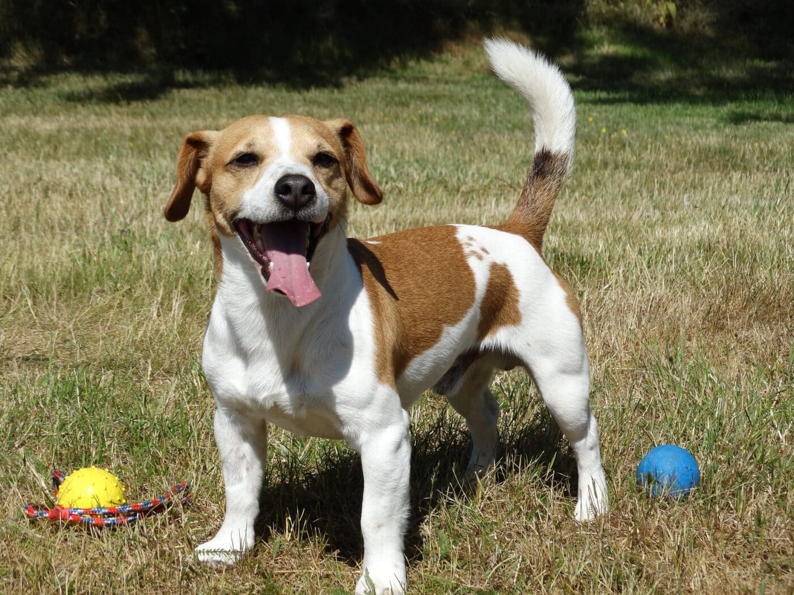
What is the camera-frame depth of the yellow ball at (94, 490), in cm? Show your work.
Edges: (56, 493), (125, 489)
Actual size across the line of sight ≈ 24.4 cm
Size in the image = √((125 - 56)² + (493 - 489)²) = 69 px
Focal length ≈ 870 px
Distance from the camera = focal length × actual size / size in the image = 870 × 24.4 / 69 = 307.7 cm
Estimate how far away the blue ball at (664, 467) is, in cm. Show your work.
Edges: (636, 470), (699, 470)
Actual size across the line of sight ≈ 23.0 cm
Size in the image = 699 - 636 = 63 px
Distance from the camera = focal length × actual size / size in the image = 870 × 23.0 / 63 = 317.6 cm
